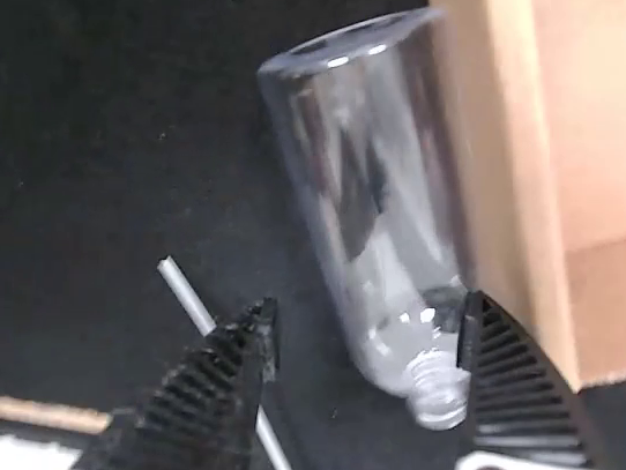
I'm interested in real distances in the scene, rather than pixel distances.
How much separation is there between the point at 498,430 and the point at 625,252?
92mm

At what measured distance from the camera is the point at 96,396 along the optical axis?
179 mm

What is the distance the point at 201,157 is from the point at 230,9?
3.9 centimetres

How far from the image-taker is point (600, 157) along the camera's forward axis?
0.147 meters

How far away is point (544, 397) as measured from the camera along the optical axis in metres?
0.090

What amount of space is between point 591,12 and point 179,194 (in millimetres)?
120

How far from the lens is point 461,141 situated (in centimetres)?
12.1

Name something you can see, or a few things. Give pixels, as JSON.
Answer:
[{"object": "cardboard box", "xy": [513, 148]}, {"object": "clear bottle", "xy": [369, 251]}]

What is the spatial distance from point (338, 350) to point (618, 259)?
89 millimetres

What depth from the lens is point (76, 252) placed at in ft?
0.523

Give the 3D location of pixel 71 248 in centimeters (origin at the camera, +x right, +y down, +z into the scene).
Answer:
(-7.3, 0.4, 15.9)

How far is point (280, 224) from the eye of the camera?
0.157 m

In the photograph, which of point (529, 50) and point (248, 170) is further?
point (248, 170)

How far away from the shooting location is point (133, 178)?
0.151m

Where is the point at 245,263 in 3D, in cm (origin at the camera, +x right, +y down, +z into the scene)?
(-2.1, 0.9, 16.2)

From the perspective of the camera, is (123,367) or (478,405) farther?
(123,367)

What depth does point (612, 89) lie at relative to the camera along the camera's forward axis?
0.462 ft

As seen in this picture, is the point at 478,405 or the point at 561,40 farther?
the point at 561,40
